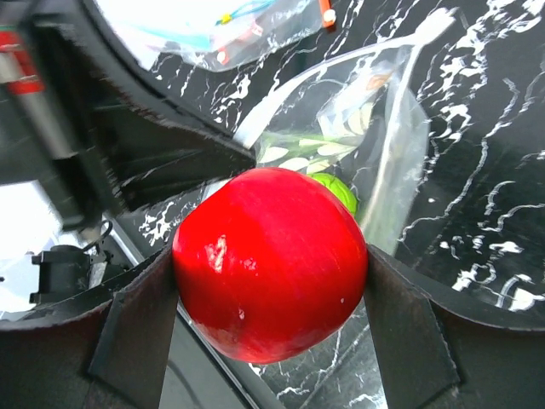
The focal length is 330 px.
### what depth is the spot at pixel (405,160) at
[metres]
0.377 m

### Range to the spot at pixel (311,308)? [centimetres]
11.2 cm

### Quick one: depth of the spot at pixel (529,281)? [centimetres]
30.2 cm

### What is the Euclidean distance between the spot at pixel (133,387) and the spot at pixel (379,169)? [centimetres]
35.0 cm

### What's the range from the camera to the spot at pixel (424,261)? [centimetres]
34.7 cm

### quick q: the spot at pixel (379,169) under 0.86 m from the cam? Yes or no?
Yes

